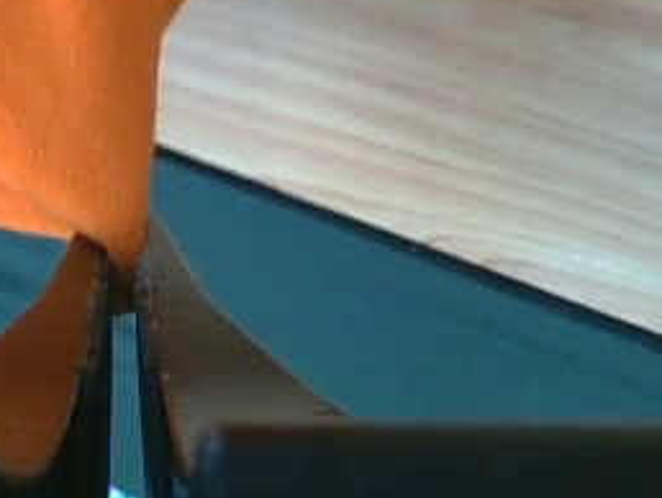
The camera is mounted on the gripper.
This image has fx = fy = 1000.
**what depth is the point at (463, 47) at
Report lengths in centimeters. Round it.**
The camera is 18 centimeters from the point at (463, 47).

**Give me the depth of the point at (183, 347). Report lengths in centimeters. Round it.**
Approximately 10 centimeters.

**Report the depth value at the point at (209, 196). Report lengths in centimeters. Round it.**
It's about 22 centimeters away.

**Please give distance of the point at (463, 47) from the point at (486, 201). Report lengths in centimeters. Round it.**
That's roughly 3 centimeters.

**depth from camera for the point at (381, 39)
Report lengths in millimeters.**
Its depth is about 184 millimeters.

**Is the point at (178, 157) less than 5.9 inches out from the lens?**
No.

